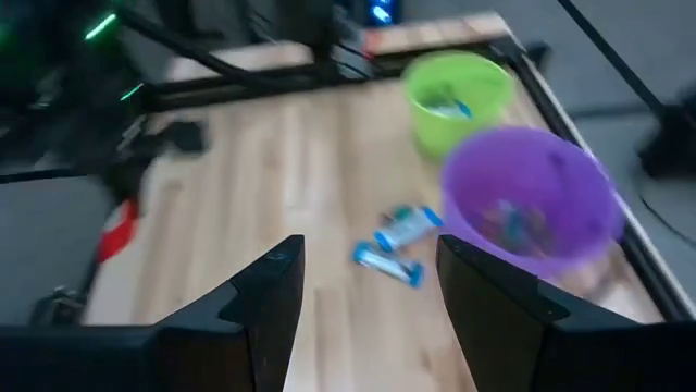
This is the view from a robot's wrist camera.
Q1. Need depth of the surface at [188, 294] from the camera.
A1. about 19 inches

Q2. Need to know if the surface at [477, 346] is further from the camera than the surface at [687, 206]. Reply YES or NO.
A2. NO

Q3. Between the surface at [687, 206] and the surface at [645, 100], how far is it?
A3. about 25 inches

